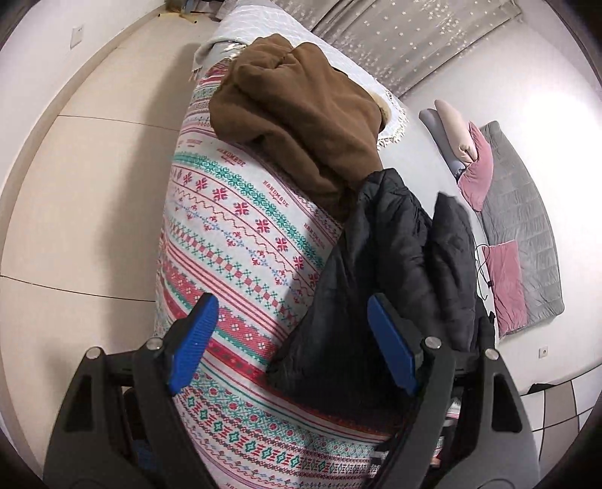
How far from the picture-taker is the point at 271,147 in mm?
236

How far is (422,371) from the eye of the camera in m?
0.064

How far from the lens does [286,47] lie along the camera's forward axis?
0.941ft

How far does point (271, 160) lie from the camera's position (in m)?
0.261

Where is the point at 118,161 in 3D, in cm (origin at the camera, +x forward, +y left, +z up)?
(47.1, 48.0, 21.6)

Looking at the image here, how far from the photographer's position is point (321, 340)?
0.174 m

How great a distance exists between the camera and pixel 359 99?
0.350 metres

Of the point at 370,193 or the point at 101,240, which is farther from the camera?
the point at 101,240

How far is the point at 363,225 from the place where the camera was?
20.8cm

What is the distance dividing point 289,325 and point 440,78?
111.41 inches

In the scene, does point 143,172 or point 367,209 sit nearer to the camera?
point 367,209

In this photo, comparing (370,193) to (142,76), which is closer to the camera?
(370,193)

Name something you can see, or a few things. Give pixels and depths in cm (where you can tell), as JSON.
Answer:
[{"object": "blanket", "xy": [226, 233], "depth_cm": 20.2}, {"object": "black jacket", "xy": [380, 271]}, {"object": "brown garment", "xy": [301, 124], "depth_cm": 22.3}]

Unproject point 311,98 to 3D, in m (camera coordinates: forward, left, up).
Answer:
(0.233, -0.022, 0.167)

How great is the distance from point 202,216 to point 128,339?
415 mm

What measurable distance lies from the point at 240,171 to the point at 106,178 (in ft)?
1.621

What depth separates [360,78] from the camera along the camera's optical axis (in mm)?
771

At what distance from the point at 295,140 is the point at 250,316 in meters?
0.184
